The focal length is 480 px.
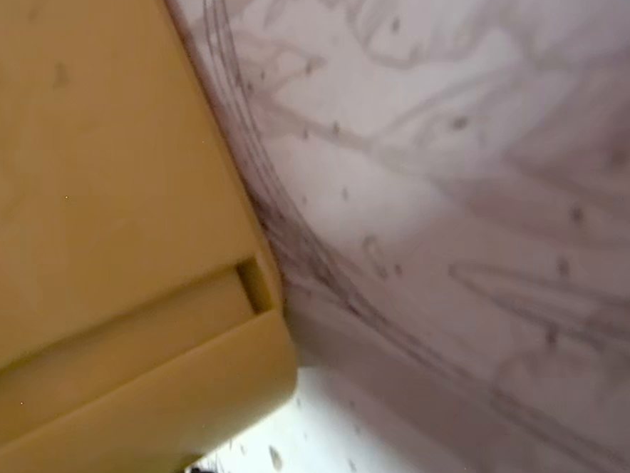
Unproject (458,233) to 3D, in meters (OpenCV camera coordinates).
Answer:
(0.017, 0.000, 0.068)

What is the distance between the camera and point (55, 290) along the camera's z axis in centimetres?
6.9

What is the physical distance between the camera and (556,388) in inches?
2.60

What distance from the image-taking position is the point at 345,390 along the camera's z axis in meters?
0.095

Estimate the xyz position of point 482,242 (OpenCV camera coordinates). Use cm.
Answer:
(1.9, 0.1, 6.7)

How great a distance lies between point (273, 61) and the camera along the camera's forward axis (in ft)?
0.268

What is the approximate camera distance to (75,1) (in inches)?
3.27

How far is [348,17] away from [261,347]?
0.053m

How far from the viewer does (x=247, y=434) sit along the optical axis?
13.2 centimetres

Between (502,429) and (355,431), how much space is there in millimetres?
31

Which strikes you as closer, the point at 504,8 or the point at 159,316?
the point at 504,8

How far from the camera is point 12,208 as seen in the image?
6.8 centimetres

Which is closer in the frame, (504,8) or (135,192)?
(504,8)

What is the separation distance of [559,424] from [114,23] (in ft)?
0.302

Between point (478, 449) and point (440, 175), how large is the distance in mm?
38

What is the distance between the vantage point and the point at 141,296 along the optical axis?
0.255ft

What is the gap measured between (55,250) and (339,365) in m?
0.055

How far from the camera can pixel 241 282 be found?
0.093 m

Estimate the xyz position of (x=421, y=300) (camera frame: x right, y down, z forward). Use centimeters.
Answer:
(1.4, 0.9, 7.6)

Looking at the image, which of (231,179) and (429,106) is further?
(231,179)

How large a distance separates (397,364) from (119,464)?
0.153ft
